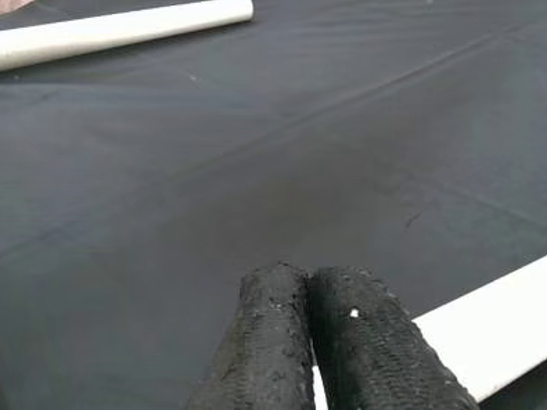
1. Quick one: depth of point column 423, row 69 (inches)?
19.4
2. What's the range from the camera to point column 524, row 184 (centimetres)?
32.8
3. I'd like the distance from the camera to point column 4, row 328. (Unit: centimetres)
25.6
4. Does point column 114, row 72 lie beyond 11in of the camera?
yes
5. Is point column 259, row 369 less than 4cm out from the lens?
no
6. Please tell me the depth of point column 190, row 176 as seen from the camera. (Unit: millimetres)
364
